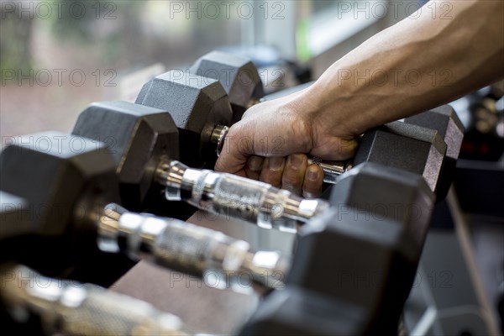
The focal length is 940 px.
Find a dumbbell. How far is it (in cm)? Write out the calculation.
Pixel: (370, 149)
Opposite edges: (139, 97), (441, 160)
Size in the image = √((441 − 139)² + (160 − 97)²) = 309 px
Real size ≈ 25.5 cm
Distance = focal length × real size ÷ size in the image = 940 × 25.5 ÷ 309 = 77.6 cm
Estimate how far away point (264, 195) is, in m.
0.696
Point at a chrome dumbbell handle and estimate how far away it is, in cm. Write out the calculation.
Pixel: (186, 246)
Opposite edges: (100, 224), (286, 271)
Size in the image = √((286 − 100)² + (271 − 224)²) = 192 px
Real size ≈ 13.1 cm
Distance = focal length × real size ÷ size in the image = 940 × 13.1 ÷ 192 = 64.1 cm
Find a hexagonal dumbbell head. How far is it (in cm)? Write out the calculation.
Pixel: (367, 240)
Opposite edges: (337, 296), (404, 171)
Size in the image = √((404 − 337)² + (296 − 171)²) = 142 px
Real size ≈ 9.1 cm
Distance = focal length × real size ÷ size in the image = 940 × 9.1 ÷ 142 = 60.2 cm
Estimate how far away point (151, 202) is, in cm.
74.4
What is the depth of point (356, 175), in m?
0.671
